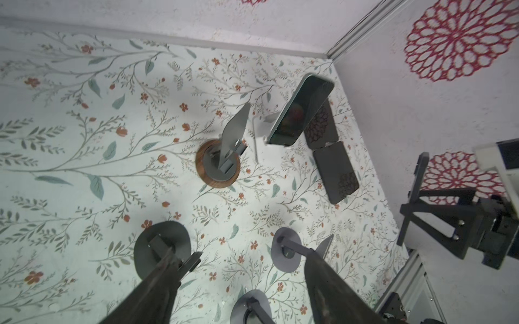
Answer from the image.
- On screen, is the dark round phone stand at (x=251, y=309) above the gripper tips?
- no
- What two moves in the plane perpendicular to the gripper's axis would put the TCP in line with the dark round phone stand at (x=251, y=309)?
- right 1.6 centimetres, down 27.1 centimetres
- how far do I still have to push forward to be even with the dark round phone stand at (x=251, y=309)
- 11.1 centimetres
